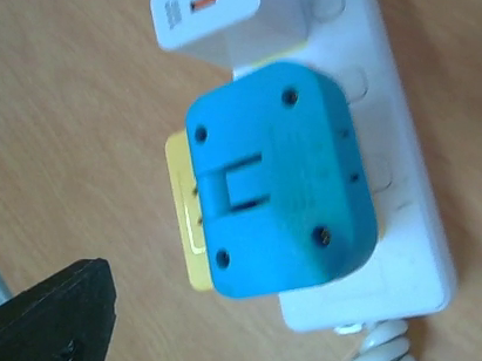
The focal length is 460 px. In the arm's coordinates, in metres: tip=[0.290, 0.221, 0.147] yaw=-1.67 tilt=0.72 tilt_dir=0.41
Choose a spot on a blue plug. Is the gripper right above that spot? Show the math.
Blue plug: pixel (289, 216)
Where the gripper would land: (350, 265)
Offset right in the image ≈ -0.017 m
Offset up in the image ≈ 0.012 m
Image right, in the arm's axes = (cos(yaw), sin(yaw)) = (cos(-1.67), sin(-1.67)) = (-0.099, -0.995)
Image up, in the arm's axes = (-sin(yaw), cos(yaw)) = (0.995, -0.099)
Move = offset right * image right + offset up * image up = -0.017 * (-0.099, -0.995) + 0.012 * (0.995, -0.099) = (0.014, 0.016) m
Goal = tip + move = (0.290, 0.221) + (0.014, 0.016) = (0.304, 0.237) m
Distance to move = sqrt(0.014^2 + 0.016^2) = 0.021 m
Lined up (within 0.02 m)? 0.021 >= 0.02, so no
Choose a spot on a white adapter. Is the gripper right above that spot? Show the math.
White adapter: pixel (229, 14)
Where the gripper would land: (350, 265)
Offset right in the image ≈ -0.057 m
Offset up in the image ≈ 0.087 m
Image right, in the arm's axes = (cos(yaw), sin(yaw)) = (cos(-1.67), sin(-1.67)) = (-0.099, -0.995)
Image up, in the arm's axes = (-sin(yaw), cos(yaw)) = (0.995, -0.099)
Move = offset right * image right + offset up * image up = -0.057 * (-0.099, -0.995) + 0.087 * (0.995, -0.099) = (0.092, 0.048) m
Goal = tip + move = (0.290, 0.221) + (0.092, 0.048) = (0.382, 0.269) m
Distance to move = sqrt(0.092^2 + 0.048^2) = 0.104 m
Lined up (within 0.02 m)? 0.104 >= 0.02, so no
